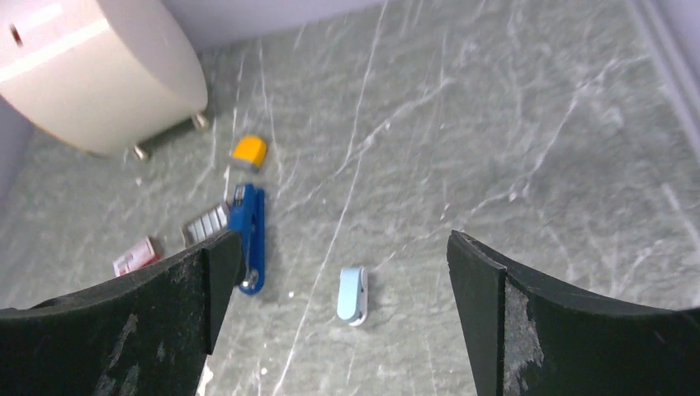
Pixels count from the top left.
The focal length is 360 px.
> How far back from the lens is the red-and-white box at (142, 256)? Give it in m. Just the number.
0.531
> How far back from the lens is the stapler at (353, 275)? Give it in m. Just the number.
0.414
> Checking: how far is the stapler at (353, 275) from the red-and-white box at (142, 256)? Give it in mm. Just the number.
337
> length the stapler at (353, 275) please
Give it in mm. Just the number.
64
